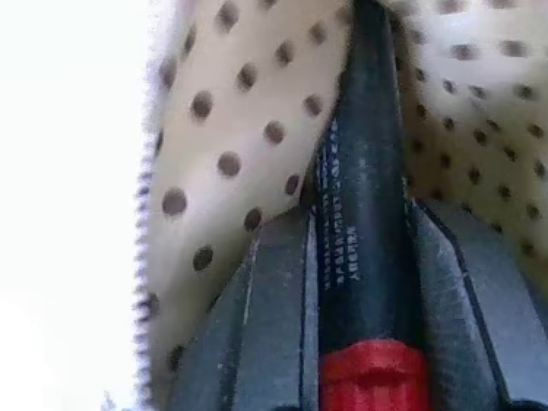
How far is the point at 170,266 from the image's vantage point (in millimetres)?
82

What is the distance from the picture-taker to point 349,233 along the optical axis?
0.284 feet

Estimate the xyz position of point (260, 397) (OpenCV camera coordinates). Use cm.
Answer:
(-0.1, 1.9, 5.9)

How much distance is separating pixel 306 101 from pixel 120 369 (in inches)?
1.96

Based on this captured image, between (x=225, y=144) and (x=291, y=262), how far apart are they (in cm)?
2.2

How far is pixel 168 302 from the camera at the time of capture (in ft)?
0.267

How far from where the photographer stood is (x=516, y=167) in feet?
0.322

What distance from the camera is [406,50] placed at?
0.342 feet

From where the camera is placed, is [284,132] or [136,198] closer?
[136,198]

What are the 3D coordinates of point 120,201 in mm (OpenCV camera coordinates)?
(-17, -1, 65)

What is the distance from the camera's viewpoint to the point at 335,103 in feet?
0.304

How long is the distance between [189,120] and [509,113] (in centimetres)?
5.4

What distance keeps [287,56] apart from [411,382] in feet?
0.176

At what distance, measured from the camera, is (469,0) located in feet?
0.290

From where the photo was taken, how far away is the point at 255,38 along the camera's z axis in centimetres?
8.8

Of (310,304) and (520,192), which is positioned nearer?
(310,304)

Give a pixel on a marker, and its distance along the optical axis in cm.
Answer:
(358,204), 8.8 cm

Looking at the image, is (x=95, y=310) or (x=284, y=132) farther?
(x=284, y=132)
